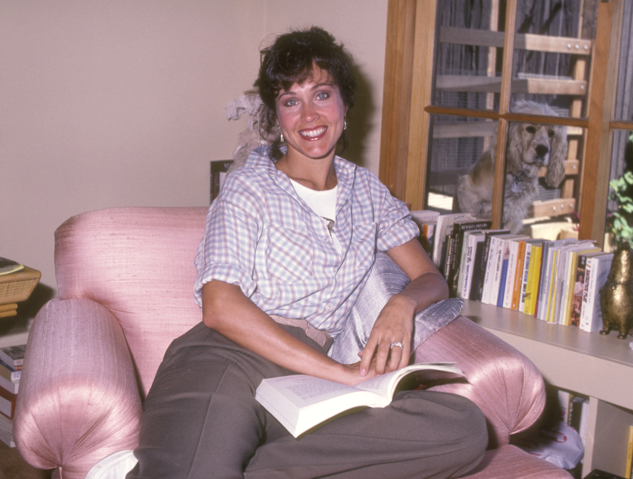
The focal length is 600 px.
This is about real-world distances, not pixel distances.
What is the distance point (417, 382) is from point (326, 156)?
572 millimetres

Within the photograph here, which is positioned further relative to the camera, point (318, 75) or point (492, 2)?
point (492, 2)

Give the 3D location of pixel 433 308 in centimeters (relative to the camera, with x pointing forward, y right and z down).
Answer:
(133, 26, 15)

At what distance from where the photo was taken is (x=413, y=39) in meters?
2.21

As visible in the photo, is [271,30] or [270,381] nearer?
[270,381]

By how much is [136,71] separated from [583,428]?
201 cm

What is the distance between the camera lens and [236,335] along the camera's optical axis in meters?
1.16

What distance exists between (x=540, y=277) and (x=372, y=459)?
1023 mm

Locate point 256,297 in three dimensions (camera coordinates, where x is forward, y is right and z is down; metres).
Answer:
(1.27, -0.13, 0.12)

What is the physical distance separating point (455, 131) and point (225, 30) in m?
1.10

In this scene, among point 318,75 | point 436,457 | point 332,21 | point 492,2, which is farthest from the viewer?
point 332,21

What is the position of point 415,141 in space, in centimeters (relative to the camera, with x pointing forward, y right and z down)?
(227, 37, -37)

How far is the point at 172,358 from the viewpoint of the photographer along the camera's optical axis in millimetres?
1184

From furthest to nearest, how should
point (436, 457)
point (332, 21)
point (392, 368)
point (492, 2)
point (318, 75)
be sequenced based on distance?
point (332, 21) → point (492, 2) → point (318, 75) → point (392, 368) → point (436, 457)

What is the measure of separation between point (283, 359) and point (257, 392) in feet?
0.32

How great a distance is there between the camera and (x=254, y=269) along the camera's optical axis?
1290mm

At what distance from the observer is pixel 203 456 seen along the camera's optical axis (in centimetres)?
90

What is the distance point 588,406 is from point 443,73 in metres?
1.22

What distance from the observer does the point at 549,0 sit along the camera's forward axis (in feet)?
6.16

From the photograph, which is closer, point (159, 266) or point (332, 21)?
point (159, 266)

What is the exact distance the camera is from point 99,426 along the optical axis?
1.03 meters

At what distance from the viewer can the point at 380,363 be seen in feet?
3.76

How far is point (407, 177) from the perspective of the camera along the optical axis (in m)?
2.31
